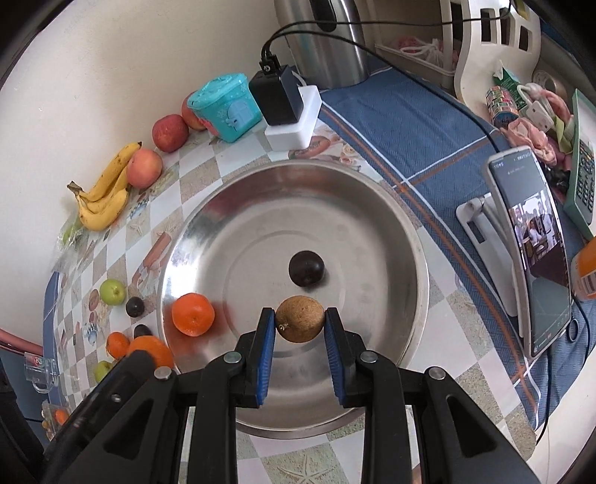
Query: Advising a photographer using on-camera flash on two matching objects: which risks being overexposed, the brown round fruit near x=300, y=323 or the dark plum near x=306, y=268?
(1) the dark plum (2) the brown round fruit
Result: (2)
Query: If this photo were printed on thin paper and viewed from the printed side, on which side would the stand near x=490, y=254 be: right or left?
(1) left (2) right
Result: (2)
